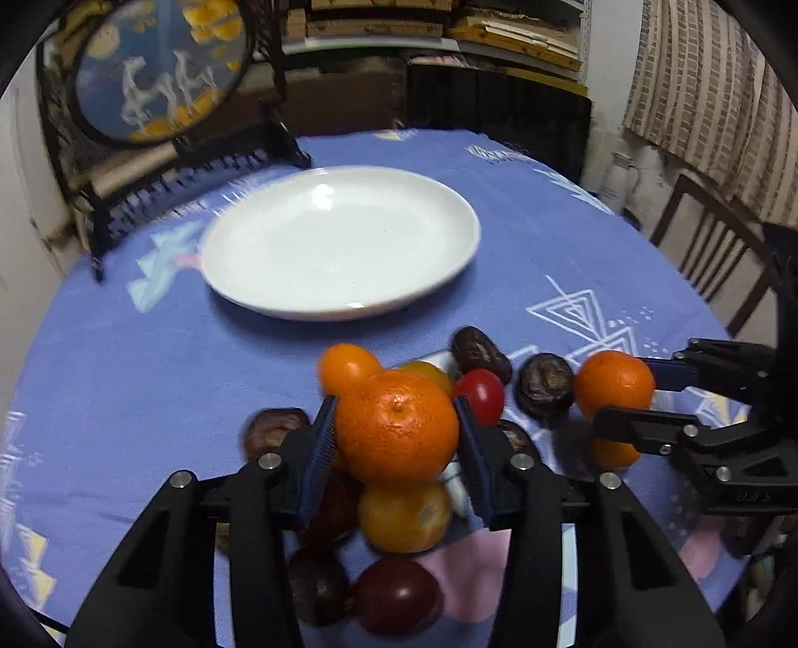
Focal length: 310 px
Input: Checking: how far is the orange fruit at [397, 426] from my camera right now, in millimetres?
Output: 92 mm
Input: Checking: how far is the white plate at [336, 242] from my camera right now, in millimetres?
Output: 279 mm
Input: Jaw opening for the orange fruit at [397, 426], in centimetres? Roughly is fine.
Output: 4 cm
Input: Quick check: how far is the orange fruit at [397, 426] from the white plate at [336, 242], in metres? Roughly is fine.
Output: 0.22 m
